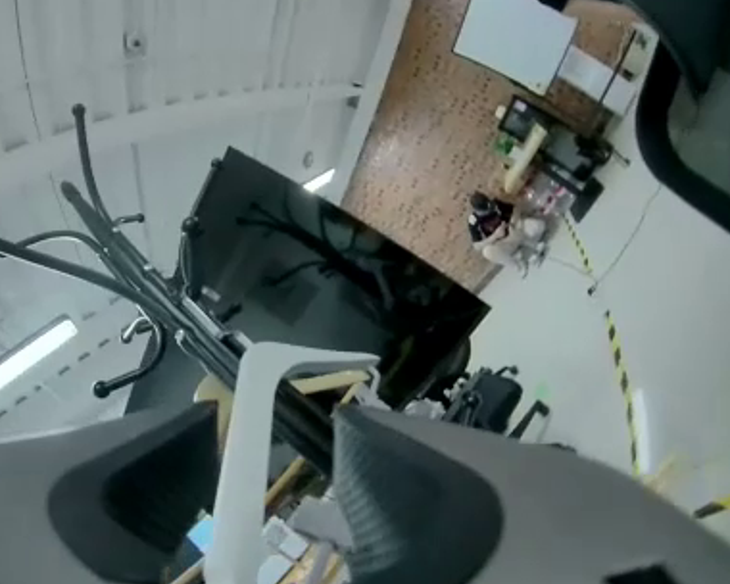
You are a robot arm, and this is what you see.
What's the range from the camera to the spot at pixel column 319, row 18 in inches? Just the number. Answer: 77.4
Next: the spot at pixel column 477, row 164 or the spot at pixel column 264, row 56, which is closer to the camera? Answer: spot at pixel column 264, row 56
How much is the distance from the coat rack at column 181, row 317 to the spot at pixel column 310, row 294 in inches? Just the number. If it isn't there, say "unknown". Answer: 14.6
